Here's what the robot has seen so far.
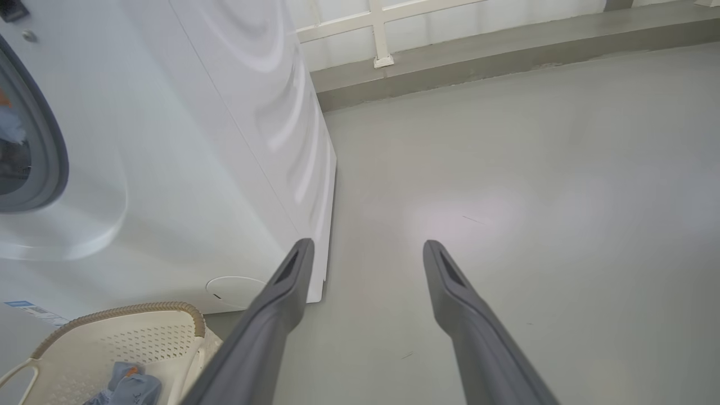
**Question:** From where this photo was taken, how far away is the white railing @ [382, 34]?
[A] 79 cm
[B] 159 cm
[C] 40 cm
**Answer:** [A] 79 cm

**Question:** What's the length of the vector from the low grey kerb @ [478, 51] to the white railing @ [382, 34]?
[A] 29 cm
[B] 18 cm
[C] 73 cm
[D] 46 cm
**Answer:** [A] 29 cm

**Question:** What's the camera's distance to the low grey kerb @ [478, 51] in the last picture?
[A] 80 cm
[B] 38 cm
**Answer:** [A] 80 cm

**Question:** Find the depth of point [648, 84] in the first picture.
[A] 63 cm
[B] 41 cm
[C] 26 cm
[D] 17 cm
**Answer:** [A] 63 cm

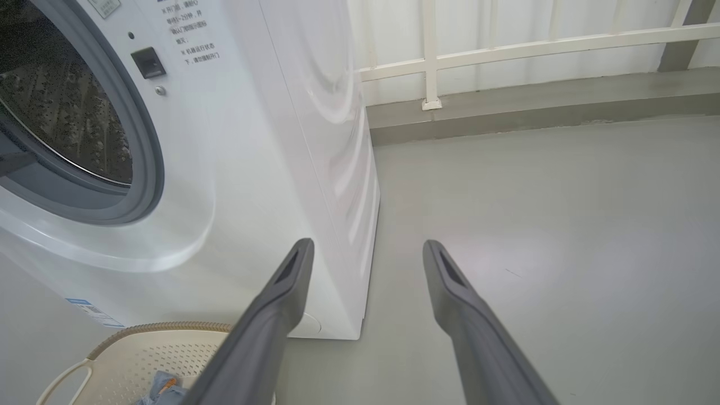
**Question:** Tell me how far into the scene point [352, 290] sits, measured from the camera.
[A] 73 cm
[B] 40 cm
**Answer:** [B] 40 cm

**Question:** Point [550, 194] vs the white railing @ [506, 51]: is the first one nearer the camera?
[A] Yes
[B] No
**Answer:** [A] Yes

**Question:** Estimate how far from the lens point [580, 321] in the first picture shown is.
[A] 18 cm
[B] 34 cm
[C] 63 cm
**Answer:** [B] 34 cm

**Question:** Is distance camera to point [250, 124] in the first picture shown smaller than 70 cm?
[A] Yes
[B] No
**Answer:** [A] Yes

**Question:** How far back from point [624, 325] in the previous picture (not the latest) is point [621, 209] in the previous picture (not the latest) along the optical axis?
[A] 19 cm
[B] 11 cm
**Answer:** [B] 11 cm

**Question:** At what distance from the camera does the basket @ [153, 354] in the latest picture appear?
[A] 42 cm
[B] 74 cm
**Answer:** [A] 42 cm

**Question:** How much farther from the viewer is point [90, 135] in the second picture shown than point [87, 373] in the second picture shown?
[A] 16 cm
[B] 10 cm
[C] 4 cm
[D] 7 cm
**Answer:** [B] 10 cm

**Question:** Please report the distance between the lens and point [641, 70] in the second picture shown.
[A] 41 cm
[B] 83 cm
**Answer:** [B] 83 cm

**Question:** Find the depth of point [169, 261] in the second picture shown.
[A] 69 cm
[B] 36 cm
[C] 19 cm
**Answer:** [B] 36 cm

